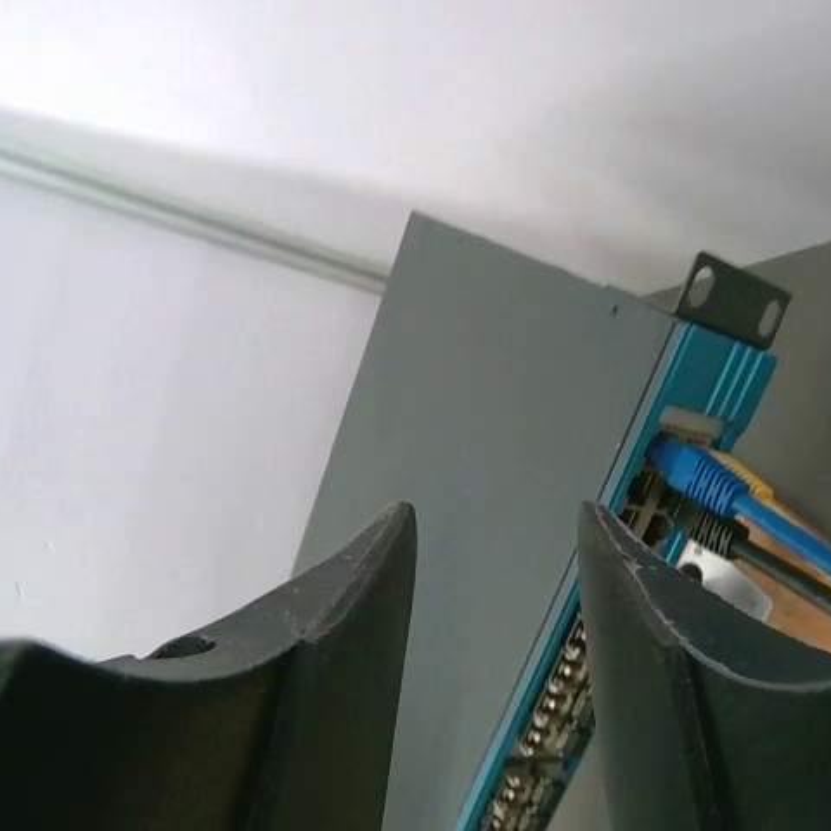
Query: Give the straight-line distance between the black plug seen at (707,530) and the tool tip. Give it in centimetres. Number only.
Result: 8.5
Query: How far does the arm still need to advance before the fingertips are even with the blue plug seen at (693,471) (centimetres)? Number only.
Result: 3.7
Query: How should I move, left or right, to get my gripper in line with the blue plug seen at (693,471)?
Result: right
